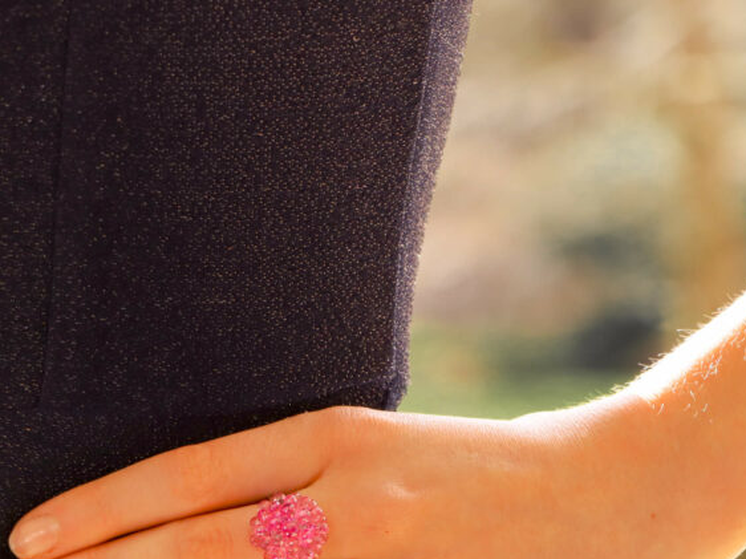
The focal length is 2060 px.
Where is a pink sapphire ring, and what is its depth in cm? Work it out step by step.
Location: (288, 530)
Opposite edges: (260, 503), (315, 557)
Apparent size = sqrt((315 - 260)**2 + (557 - 503)**2) = 77 px
Real size ~ 2.0 cm
Distance from the camera = focal length * real size / apparent size = 2060 * 2.0 / 77 = 53.5 cm
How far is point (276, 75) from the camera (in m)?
0.53
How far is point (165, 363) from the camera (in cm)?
53.3
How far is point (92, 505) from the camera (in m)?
0.53
